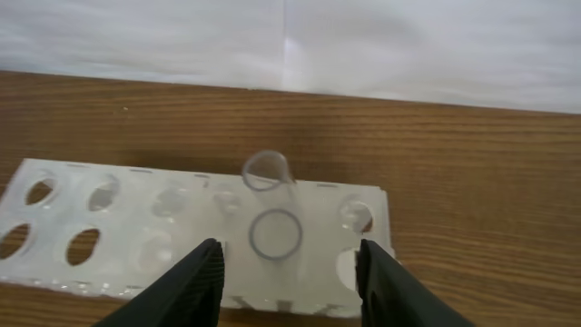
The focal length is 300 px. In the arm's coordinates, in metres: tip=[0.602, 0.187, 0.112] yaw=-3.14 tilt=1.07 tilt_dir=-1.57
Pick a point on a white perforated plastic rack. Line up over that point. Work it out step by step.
White perforated plastic rack: pixel (119, 237)
Where the gripper would land: (289, 278)
Offset right in the picture ≈ -0.076 m
Offset up in the picture ≈ 0.014 m
Picture right, in the arm's axes = (cos(yaw), sin(yaw)) = (cos(-3.14), sin(-3.14)) = (-1.000, -0.002)
Picture up, in the arm's axes = (-sin(yaw), cos(yaw)) = (0.002, -1.000)
Move = offset right × picture right + offset up × picture up = -0.076 × (-1.000, -0.002) + 0.014 × (0.002, -1.000) = (0.076, -0.014) m
New position = tip + move = (0.602, 0.187) + (0.076, -0.014) = (0.678, 0.173) m
Distance to move = √(0.076² + (-0.014)²) = 0.077 m
Lined up before moving (within 0.02 m)? 0.077 ≥ 0.02, so no
